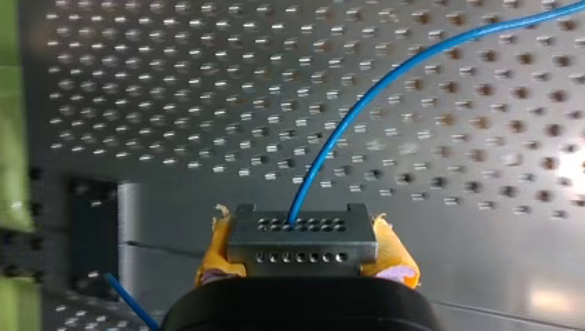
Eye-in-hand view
> From the camera, how far is point (169, 287)? (in meters) A rough figure will do.
roughly 0.33 meters
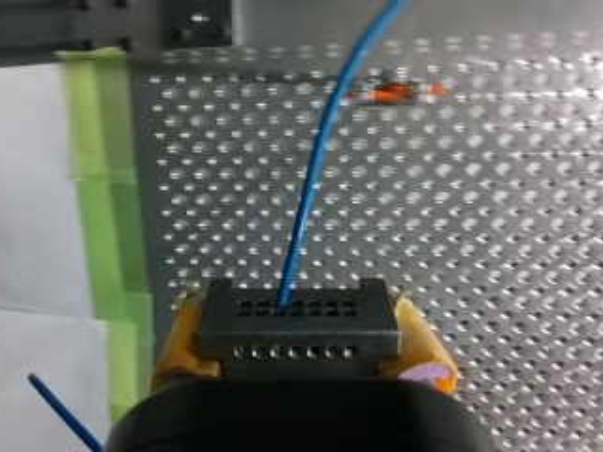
> From the camera, how far is point (114, 232)? (in meters) A rough figure will do.
roughly 0.46 meters
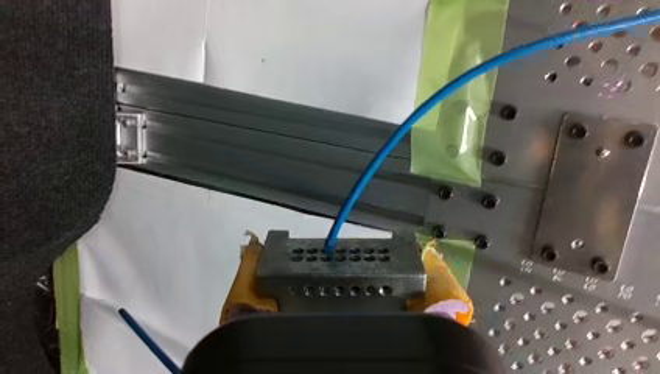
> From the camera, how far is point (14, 119)? (in meters) A rough figure will do.
roughly 0.37 meters
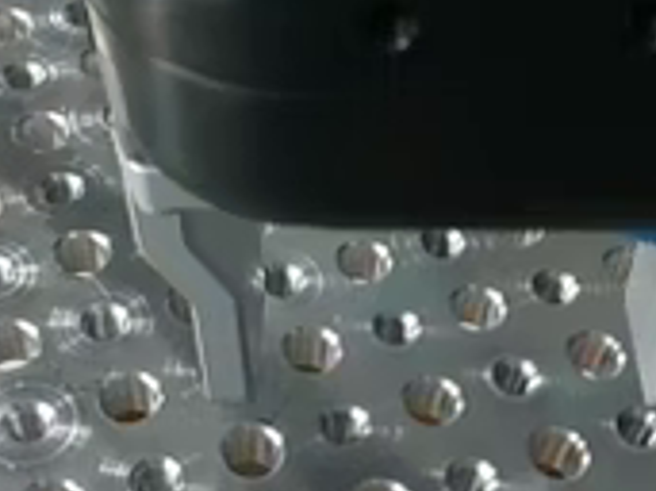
> From the camera, how far is point (28, 174)? (in meters) A rough figure will do.
roughly 0.20 meters
